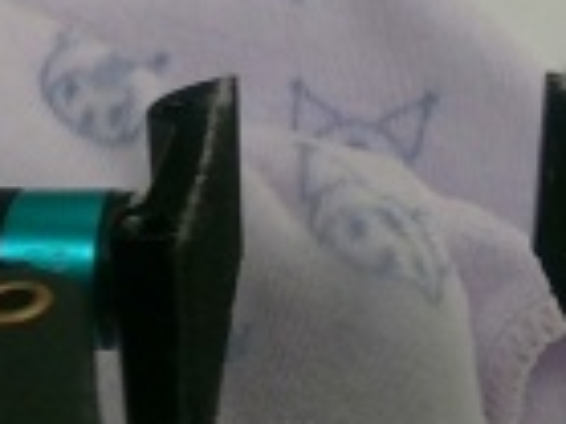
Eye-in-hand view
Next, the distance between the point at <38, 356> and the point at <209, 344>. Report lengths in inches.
0.8in

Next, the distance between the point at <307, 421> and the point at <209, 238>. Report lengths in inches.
1.1in

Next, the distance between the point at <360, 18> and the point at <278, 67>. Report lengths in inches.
0.6in

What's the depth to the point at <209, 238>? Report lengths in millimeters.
80mm

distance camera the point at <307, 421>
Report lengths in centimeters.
9.7cm

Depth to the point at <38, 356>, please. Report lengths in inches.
2.4in

